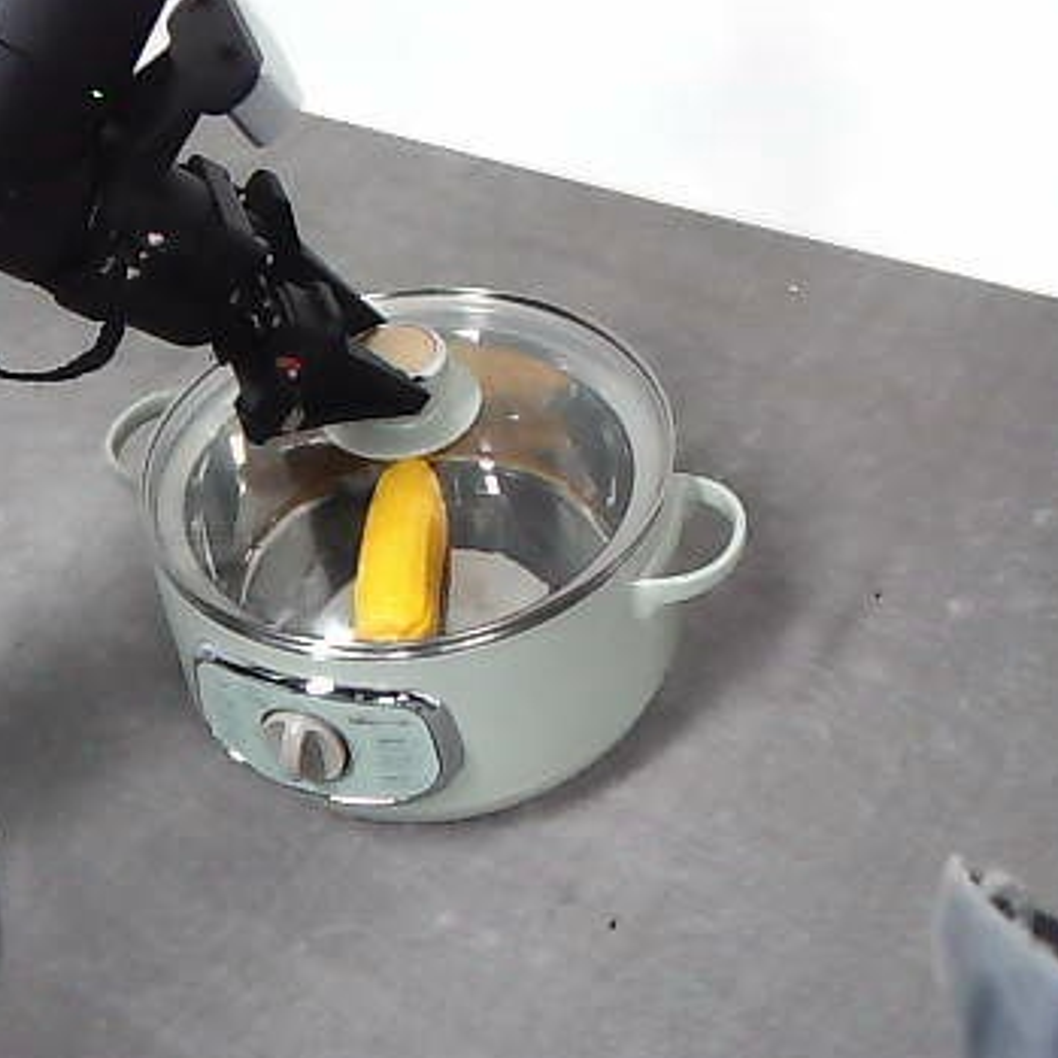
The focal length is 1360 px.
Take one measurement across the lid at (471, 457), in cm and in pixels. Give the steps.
Physical size ≈ 22.9 cm
Endpoints: (159, 543), (665, 405)
Size in the image = √((665 - 159)² + (543 - 405)²) = 524 px
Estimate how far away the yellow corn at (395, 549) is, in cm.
66.4
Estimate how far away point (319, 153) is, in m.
1.032
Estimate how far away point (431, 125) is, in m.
1.020
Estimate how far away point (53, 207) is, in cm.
45.2
